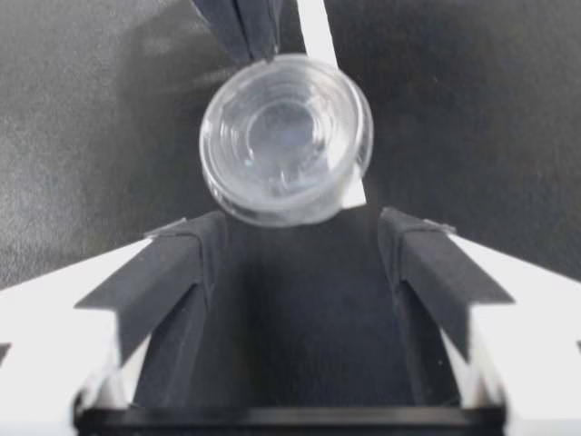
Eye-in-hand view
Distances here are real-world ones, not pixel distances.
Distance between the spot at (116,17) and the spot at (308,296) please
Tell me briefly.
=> I'd say 13 cm.
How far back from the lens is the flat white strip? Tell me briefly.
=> Estimated at 20 cm.
